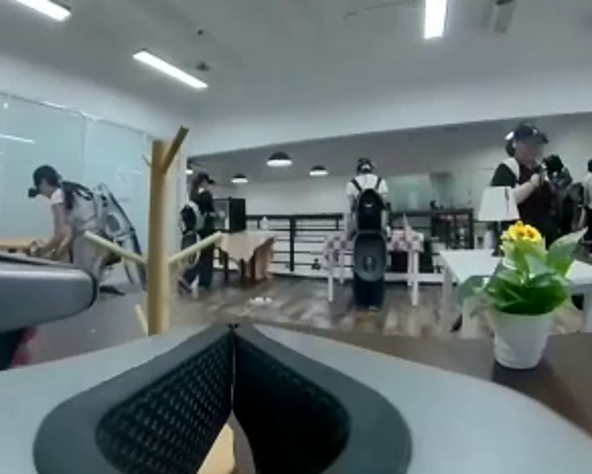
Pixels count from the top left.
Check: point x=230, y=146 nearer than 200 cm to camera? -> no
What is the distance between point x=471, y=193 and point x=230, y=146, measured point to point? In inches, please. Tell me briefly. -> The 3D distance between point x=471, y=193 and point x=230, y=146 comes to 165.5 in.
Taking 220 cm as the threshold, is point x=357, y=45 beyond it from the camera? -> yes
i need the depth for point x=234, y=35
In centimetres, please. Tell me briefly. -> Relative to the camera, point x=234, y=35 sits at a depth of 370.0 cm.
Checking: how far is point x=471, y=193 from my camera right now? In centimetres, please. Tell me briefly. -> The z-distance from the camera to point x=471, y=193 is 502.0 cm.
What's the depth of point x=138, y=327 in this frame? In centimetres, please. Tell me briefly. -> Looking through the camera, point x=138, y=327 is about 66.2 cm away.
